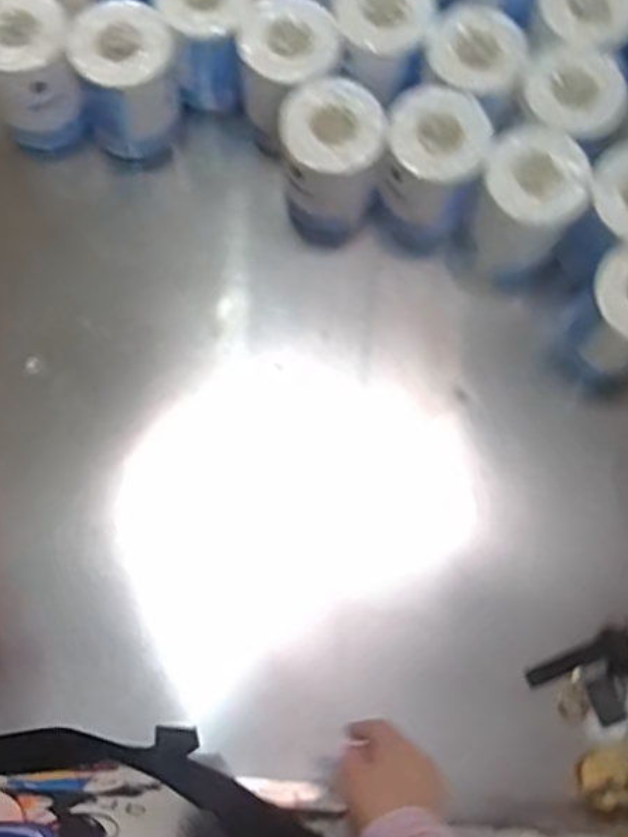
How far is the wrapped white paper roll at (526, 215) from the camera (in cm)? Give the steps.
Opposite edges: (556, 129), (492, 286)
Actual span ≈ 17.5 cm
Apparent span = √((556 − 492)² + (286 − 129)²) = 170 px
Focal length ≈ 800 px
Depth = focal length × actual span ÷ apparent span = 800 × 17.5 ÷ 170 = 82.4 cm
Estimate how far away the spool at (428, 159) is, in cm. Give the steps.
Opposite edges: (455, 89), (402, 248)
Actual span ≈ 17.4 cm
Apparent span = √((455 − 402)² + (248 − 89)²) = 168 px
Depth = focal length × actual span ÷ apparent span = 800 × 17.4 ÷ 168 = 82.9 cm
